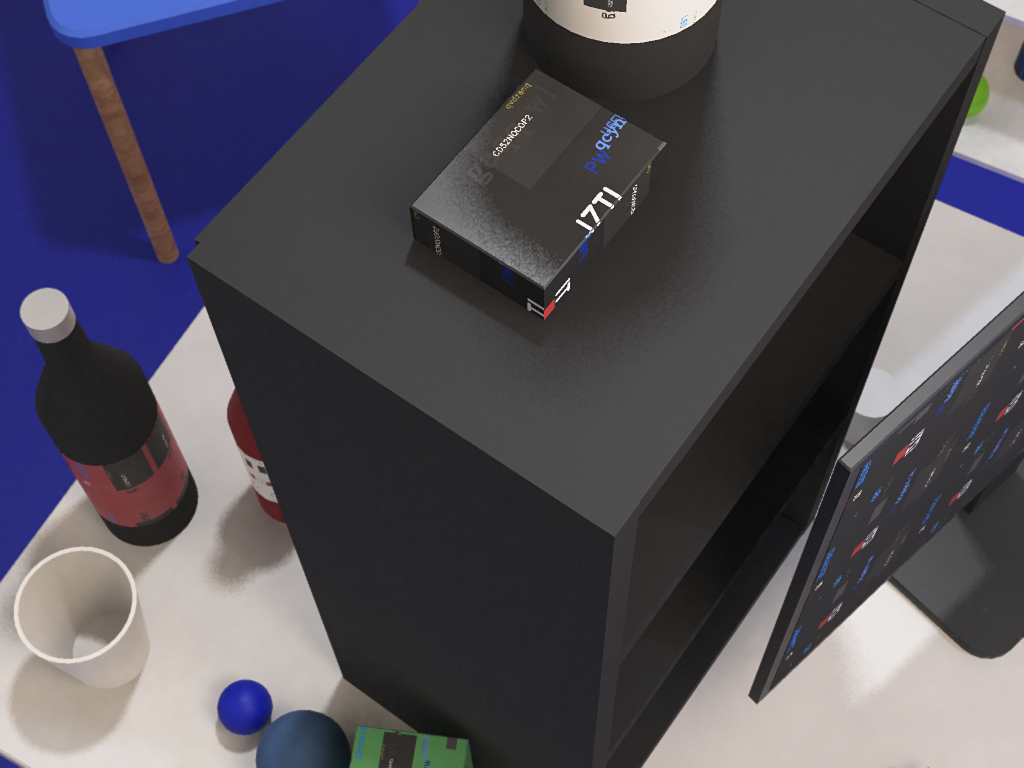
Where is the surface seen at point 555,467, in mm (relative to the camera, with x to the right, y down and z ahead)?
(17, 33, 632)

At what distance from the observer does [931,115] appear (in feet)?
2.347

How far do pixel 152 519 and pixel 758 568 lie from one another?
0.456 metres

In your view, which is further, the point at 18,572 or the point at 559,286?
the point at 18,572

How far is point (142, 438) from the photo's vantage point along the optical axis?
3.681 feet

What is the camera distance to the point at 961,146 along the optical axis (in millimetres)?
2152

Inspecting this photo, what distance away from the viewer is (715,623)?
3.935ft

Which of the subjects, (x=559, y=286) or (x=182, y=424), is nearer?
(x=559, y=286)

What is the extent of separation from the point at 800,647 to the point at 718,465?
21.1 centimetres

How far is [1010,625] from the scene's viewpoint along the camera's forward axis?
120.2cm

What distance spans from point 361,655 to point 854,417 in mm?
426

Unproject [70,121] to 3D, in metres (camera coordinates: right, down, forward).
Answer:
(-0.602, -0.358, 2.211)

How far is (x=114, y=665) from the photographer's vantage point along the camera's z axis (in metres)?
1.150

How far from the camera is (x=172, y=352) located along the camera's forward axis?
133.4 cm

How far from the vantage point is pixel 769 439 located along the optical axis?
84.7cm

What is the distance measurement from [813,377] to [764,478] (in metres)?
0.192

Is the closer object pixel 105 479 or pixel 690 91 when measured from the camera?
pixel 690 91
